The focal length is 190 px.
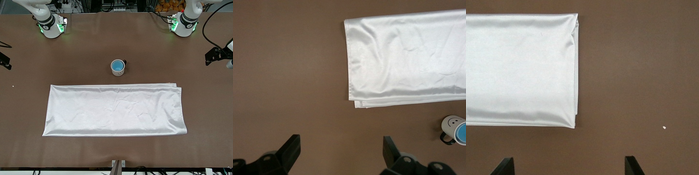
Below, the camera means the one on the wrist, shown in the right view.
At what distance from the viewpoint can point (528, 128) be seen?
601mm

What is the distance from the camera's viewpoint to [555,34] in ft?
1.880

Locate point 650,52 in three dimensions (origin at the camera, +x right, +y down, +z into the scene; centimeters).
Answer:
(20.7, -10.6, 56.8)

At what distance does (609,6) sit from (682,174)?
57.1 cm

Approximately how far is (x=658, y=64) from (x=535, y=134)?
1.450ft

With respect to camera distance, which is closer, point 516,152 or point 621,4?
point 621,4

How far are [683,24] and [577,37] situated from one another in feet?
1.048

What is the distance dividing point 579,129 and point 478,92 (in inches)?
13.52

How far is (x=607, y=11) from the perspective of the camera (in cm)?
56.7

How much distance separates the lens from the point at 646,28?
0.565m

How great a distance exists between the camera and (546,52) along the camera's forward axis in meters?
0.579

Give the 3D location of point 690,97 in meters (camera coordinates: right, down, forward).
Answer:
(0.333, 0.030, 0.570)

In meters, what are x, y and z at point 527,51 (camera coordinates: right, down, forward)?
(-0.170, -0.113, 0.582)

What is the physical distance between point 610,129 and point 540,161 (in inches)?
9.97

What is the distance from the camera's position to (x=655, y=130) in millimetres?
582

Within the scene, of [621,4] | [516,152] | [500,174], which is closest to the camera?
[500,174]

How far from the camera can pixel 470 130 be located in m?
0.610

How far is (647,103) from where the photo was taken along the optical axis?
1.897 ft

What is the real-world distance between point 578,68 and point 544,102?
0.491 ft

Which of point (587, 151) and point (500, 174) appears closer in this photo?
point (500, 174)

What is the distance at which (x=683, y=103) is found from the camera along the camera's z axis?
573 mm

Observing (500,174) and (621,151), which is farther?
(621,151)

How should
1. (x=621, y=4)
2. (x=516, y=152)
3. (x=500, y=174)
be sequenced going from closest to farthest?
(x=500, y=174) < (x=621, y=4) < (x=516, y=152)
